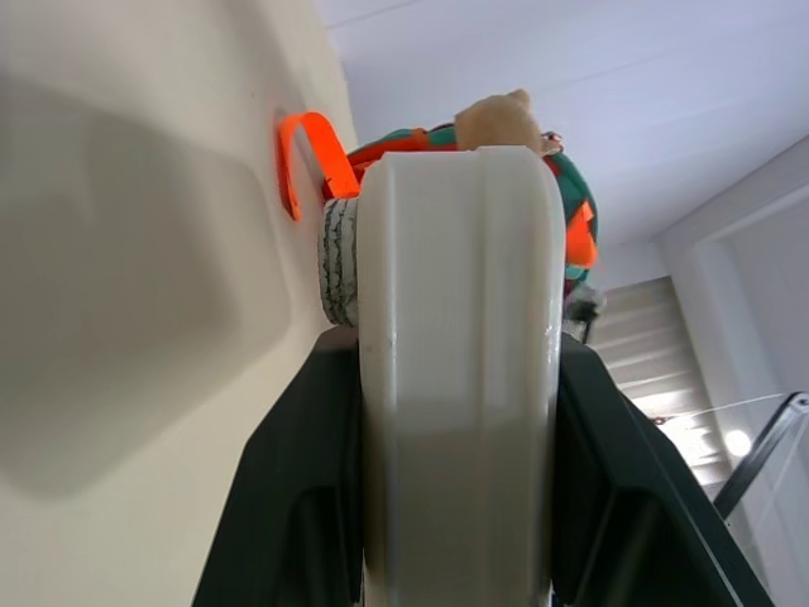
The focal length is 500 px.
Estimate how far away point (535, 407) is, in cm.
6.4
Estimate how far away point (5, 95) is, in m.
0.116
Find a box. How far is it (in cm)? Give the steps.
Location: (458, 318)
Opposite edges: (360, 374), (558, 374)
Size in pixels = 558 - 360 = 198 px
True size: about 2.6 cm
Depth = focal length * true size / size in pixels = 500 * 2.6 / 198 = 6.6 cm
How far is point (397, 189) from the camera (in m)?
0.066
